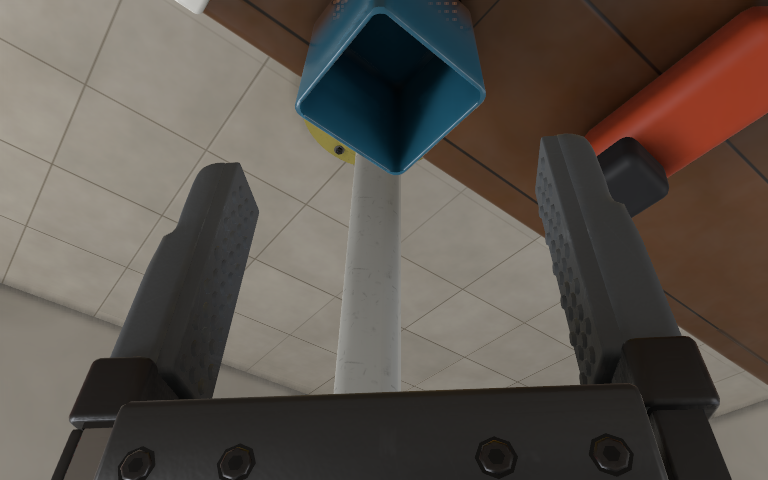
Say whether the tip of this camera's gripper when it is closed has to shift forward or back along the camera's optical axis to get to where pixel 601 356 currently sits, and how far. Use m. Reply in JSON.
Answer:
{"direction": "back", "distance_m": 0.046}

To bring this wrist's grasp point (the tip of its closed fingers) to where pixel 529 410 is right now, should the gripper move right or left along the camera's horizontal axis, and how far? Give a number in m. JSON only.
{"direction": "right", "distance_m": 0.016}

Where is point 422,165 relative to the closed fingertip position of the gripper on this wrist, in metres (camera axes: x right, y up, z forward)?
(0.098, 0.177, 1.272)

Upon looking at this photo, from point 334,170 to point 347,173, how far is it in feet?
0.12

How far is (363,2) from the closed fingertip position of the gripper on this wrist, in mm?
187

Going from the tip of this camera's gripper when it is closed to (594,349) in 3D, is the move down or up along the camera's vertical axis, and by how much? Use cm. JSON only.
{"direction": "down", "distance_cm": 3.3}

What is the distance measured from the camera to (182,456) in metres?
0.07

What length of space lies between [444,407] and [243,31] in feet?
1.20

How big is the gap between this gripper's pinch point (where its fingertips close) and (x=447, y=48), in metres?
0.18

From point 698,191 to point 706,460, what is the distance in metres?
0.47

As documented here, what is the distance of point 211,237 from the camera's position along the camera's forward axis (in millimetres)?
110

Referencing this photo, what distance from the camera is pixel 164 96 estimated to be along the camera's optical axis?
1268mm

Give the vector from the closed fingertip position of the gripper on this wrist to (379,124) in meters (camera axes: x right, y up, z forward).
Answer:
(-0.004, 0.061, 0.229)

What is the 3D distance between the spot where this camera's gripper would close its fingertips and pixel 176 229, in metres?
0.05

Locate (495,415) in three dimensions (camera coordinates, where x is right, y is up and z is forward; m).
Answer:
(0.014, -0.022, 0.067)

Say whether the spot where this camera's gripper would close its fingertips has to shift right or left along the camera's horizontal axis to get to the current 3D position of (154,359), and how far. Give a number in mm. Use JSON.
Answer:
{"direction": "left", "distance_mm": 40}

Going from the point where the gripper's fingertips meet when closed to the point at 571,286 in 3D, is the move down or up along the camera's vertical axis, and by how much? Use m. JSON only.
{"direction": "down", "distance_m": 0.024}

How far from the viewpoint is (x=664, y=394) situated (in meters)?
0.07

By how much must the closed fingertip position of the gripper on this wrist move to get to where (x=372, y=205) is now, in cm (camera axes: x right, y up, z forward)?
(-2.2, 4.6, 83.7)

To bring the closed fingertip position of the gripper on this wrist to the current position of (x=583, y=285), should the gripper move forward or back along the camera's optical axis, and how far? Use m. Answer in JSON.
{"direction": "back", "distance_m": 0.038}
